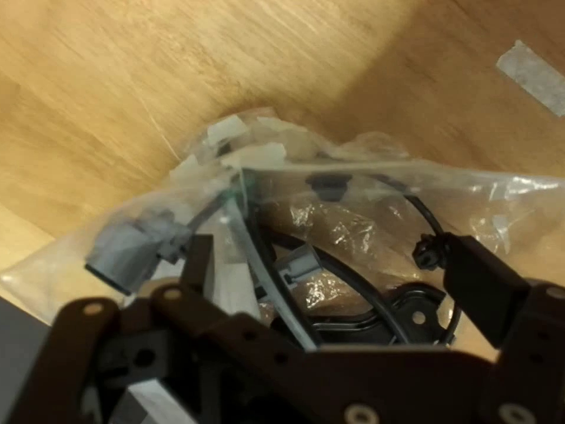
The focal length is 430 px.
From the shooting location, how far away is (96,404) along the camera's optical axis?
0.077 meters

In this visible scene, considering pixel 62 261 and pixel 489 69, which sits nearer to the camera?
pixel 489 69

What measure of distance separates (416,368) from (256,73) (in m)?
0.159

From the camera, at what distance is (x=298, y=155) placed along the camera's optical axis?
0.215m

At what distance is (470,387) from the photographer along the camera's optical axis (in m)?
0.086

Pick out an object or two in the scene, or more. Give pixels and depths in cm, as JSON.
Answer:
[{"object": "black metal bracket", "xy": [416, 315], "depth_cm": 24.9}]

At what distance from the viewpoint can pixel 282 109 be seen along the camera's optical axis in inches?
8.48

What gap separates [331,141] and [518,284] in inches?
4.51

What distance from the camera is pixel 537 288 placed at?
0.123 meters

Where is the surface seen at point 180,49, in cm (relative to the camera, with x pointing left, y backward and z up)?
(5.0, -20.8, 7.9)

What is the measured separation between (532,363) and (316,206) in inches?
6.12

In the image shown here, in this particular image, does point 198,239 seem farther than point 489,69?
No

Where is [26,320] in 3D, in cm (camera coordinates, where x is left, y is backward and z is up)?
(18.0, -29.4, -7.6)

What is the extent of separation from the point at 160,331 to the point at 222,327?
2.4cm

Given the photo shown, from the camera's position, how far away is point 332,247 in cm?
24.4

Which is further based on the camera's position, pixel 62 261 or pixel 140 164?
pixel 62 261

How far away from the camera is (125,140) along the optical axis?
229 mm

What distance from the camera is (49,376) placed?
0.267 feet
